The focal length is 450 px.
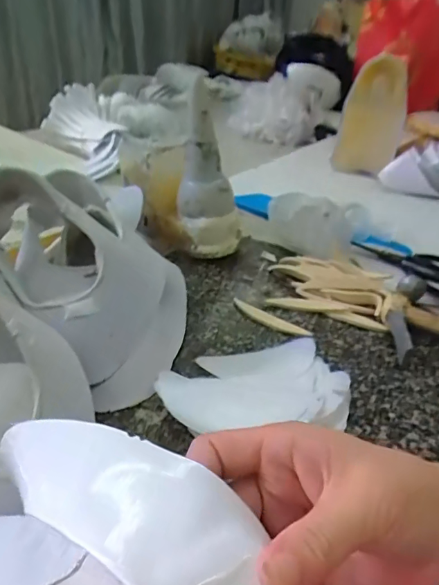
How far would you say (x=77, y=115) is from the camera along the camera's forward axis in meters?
0.924

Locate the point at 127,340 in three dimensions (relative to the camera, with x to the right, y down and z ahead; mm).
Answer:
(-76, 40, 376)

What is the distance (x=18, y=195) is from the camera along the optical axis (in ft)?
1.282

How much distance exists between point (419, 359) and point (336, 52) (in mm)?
1059

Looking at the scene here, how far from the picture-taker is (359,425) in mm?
367

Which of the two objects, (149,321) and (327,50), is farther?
(327,50)

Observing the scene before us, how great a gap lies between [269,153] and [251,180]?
11.73 inches

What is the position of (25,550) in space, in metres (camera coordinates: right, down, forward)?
(-0.068, 0.090, 0.159)

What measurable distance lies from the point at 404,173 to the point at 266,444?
747 millimetres

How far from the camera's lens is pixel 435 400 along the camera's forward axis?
1.297 ft

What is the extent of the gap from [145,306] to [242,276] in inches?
6.55

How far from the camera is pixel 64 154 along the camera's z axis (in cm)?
90.0

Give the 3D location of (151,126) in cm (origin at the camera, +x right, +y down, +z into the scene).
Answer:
(-15.8, -38.4, 105.0)

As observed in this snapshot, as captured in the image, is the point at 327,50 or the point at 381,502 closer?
the point at 381,502

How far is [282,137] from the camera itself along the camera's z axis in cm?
108.3

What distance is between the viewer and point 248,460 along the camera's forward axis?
0.625 feet

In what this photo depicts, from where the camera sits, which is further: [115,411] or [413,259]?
[413,259]

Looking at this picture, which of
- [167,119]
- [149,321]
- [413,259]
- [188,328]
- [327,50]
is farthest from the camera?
[327,50]

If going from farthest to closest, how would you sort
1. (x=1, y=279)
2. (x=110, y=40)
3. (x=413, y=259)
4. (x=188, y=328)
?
(x=110, y=40) > (x=413, y=259) > (x=188, y=328) > (x=1, y=279)

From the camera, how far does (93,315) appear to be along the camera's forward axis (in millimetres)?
358

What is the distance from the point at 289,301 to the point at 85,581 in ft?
1.249

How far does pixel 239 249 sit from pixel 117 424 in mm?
304

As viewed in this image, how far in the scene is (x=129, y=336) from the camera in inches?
14.87
